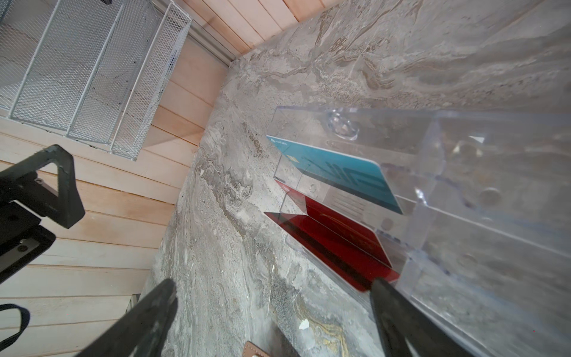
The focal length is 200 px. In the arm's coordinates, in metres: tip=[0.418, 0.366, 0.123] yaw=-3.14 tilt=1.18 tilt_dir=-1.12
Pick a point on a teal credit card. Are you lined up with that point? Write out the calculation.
Teal credit card: pixel (354, 174)
Where the gripper would land if lowered straight down: (365, 291)
Gap right in the picture ~ 0.042 m, after correcting for the viewing angle (in raw pixels, the point is left of the landing spot)
Gap up in the picture ~ 0.049 m
Picture right, in the arm's axes = (cos(yaw), sin(yaw)) = (cos(-3.14), sin(-3.14)) = (-1.000, -0.002)
Picture up, in the arm's axes = (-sin(yaw), cos(yaw)) = (0.002, -1.000)
Move = gap right * picture right + gap up * picture up = 0.042 * (-1.000, -0.002) + 0.049 * (0.002, -1.000) = (-0.042, -0.049) m
New position = tip + move = (0.418, 0.366) + (-0.042, -0.049) = (0.376, 0.317) m
Distance to move = sqrt((-0.042)**2 + (-0.049)**2) = 0.065 m
Lined up (within 0.02 m)? 0.065 >= 0.02, so no
